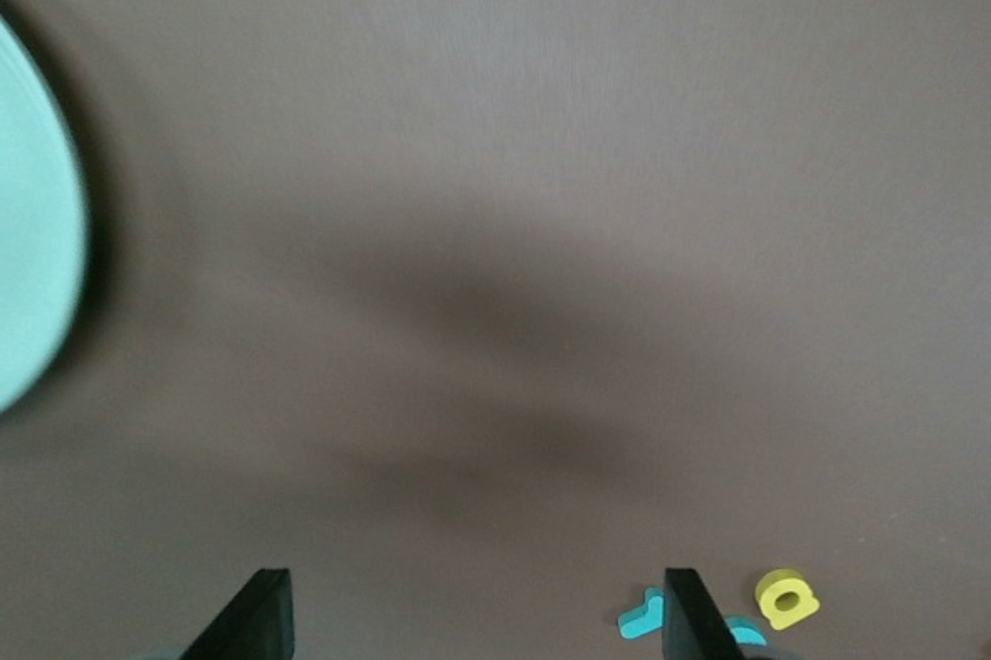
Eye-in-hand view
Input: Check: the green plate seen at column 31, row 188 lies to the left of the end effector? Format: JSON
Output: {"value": true}
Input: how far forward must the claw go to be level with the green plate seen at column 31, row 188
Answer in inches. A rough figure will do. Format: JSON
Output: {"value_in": 3}
